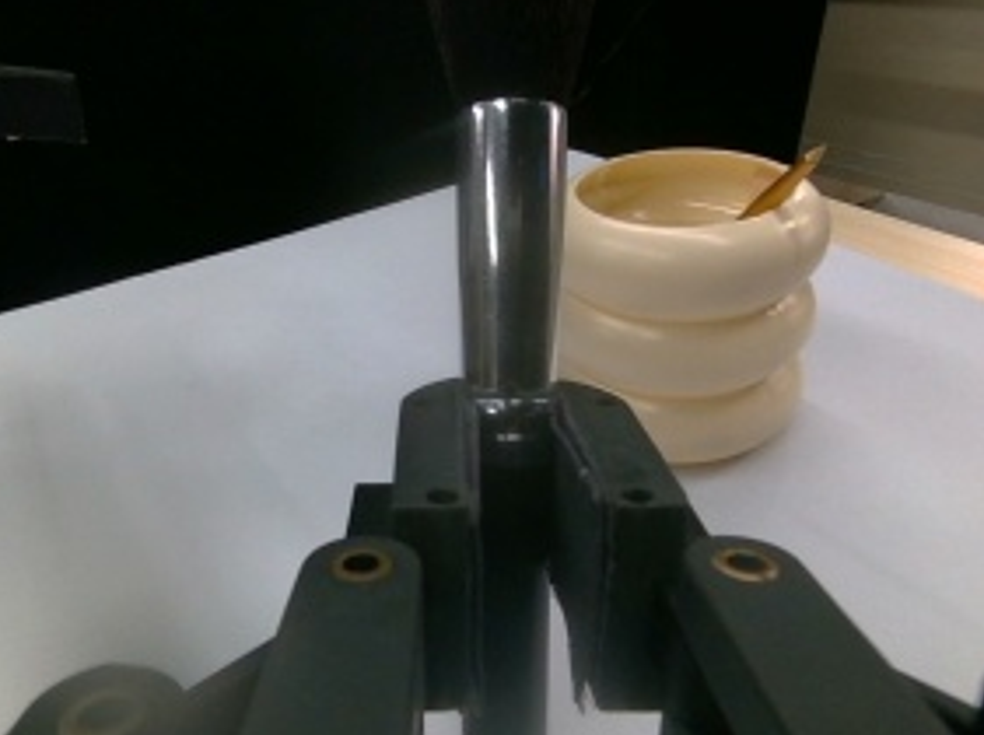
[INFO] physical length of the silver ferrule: 1.2 in
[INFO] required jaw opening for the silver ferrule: 0.4 in
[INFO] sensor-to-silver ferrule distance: 3.2 in
